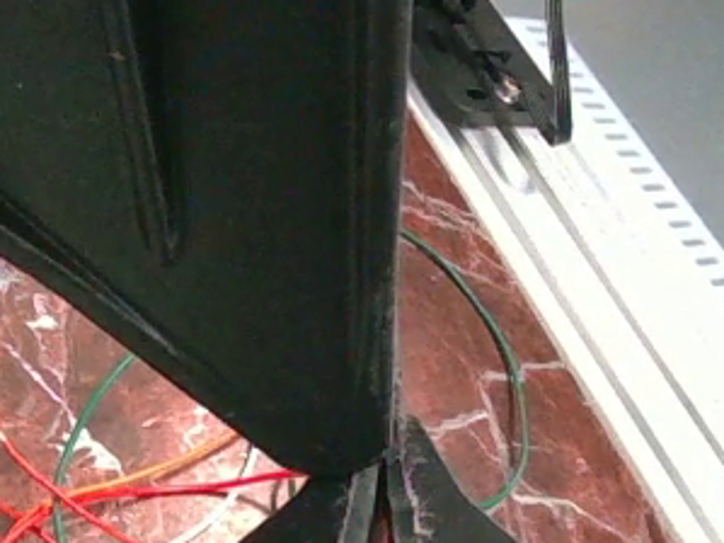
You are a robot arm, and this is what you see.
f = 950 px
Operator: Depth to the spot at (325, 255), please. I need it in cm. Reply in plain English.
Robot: The spot at (325, 255) sits 9.1cm from the camera.
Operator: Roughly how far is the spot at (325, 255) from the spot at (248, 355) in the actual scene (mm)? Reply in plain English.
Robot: The segment joining the spot at (325, 255) and the spot at (248, 355) has a length of 16mm.
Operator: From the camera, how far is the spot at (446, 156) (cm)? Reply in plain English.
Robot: In camera coordinates, the spot at (446, 156) has a depth of 39.2cm.
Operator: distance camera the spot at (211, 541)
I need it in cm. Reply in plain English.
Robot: The z-distance from the camera to the spot at (211, 541) is 24.5cm.
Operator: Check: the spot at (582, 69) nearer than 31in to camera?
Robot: Yes
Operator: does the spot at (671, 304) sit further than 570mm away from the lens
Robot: No
